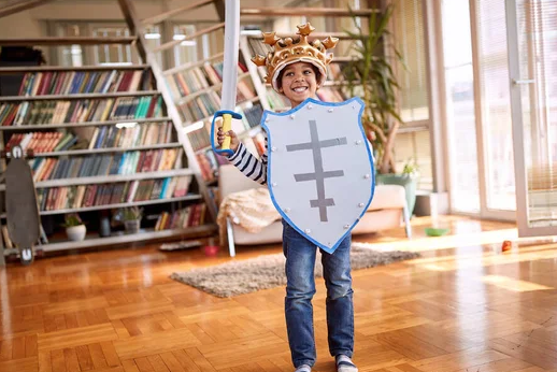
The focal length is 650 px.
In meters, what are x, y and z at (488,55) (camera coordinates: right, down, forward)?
(1.67, -1.04, 5.25)

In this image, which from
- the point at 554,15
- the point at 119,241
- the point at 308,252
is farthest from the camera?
the point at 119,241

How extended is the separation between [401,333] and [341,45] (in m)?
5.02

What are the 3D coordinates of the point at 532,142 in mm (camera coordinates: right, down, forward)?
(1592, -272, 4127)

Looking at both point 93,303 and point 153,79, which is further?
point 153,79

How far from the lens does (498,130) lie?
524 cm

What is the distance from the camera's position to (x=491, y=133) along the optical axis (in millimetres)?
5312

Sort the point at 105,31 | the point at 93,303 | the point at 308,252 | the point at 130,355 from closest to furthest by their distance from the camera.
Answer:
the point at 308,252, the point at 130,355, the point at 93,303, the point at 105,31

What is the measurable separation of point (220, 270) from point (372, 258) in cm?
90

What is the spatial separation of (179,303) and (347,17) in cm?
451

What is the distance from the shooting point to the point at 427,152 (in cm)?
607

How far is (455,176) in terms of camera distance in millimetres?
5841

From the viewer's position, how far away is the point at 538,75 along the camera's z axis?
13.5ft

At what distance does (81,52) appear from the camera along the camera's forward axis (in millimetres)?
7899

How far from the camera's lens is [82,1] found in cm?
781

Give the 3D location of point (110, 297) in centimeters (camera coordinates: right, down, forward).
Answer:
(-88, 58, 337)

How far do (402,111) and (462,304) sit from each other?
12.7 ft

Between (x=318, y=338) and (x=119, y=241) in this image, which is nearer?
(x=318, y=338)

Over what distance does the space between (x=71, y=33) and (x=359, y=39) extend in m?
3.84

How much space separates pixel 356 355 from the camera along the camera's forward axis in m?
2.15

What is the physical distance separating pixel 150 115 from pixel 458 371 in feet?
13.2

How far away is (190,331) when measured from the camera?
8.53 ft

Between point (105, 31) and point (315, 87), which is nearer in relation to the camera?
point (315, 87)
